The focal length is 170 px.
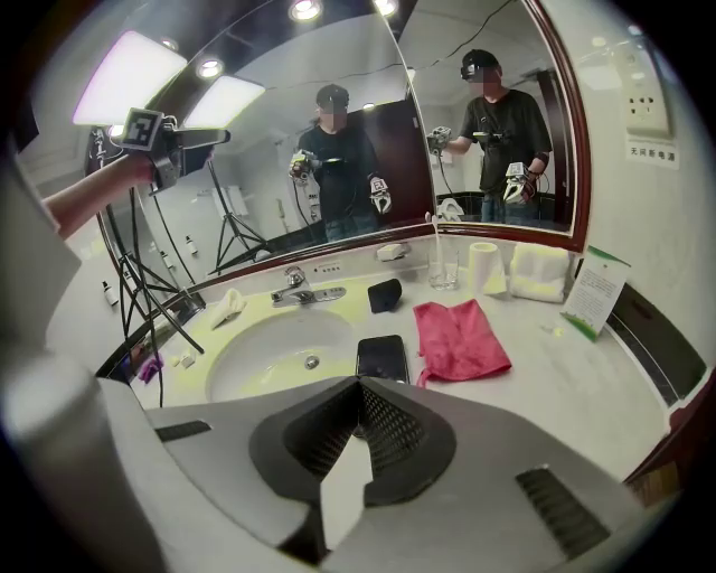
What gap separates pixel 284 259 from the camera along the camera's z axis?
57.4 cm

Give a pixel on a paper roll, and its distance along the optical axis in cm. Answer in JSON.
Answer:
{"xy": [483, 268], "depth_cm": 32.2}

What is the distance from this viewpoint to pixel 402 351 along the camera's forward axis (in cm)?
26.5

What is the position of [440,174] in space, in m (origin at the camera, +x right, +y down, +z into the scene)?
(1.004, -1.503, 1.785)

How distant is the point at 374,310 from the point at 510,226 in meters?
0.391

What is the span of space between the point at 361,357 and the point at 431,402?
8.53 inches

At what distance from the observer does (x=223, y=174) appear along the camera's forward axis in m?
1.313

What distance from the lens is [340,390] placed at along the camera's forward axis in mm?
87

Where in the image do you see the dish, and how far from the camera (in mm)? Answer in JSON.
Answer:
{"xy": [392, 252], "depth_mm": 422}

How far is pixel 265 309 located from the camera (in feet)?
1.776

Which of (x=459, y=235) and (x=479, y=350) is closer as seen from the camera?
(x=479, y=350)

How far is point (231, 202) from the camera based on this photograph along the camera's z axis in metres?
1.418

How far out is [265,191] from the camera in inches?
66.17

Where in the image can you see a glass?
(444,268)

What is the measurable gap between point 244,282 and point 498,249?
0.891 metres

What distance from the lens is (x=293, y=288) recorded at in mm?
462

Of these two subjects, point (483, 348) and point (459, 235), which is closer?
point (483, 348)

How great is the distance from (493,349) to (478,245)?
247mm

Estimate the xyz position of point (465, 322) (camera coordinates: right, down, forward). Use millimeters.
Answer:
(190, 58, 277)

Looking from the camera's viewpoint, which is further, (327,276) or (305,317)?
(327,276)
